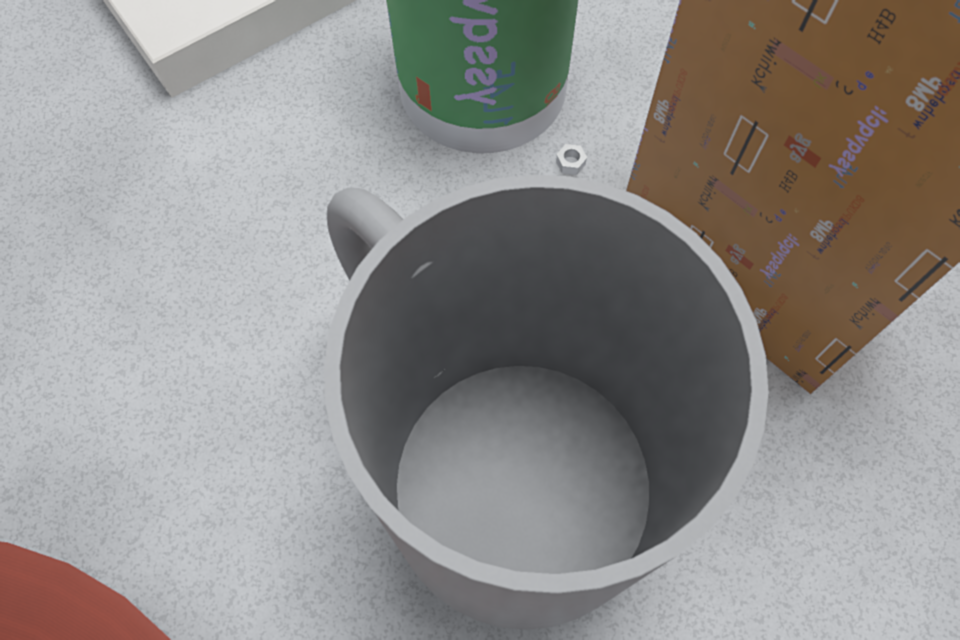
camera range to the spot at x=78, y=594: 22.8 cm
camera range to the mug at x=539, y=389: 26.4 cm
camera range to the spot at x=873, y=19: 15.7 cm
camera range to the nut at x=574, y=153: 30.2 cm
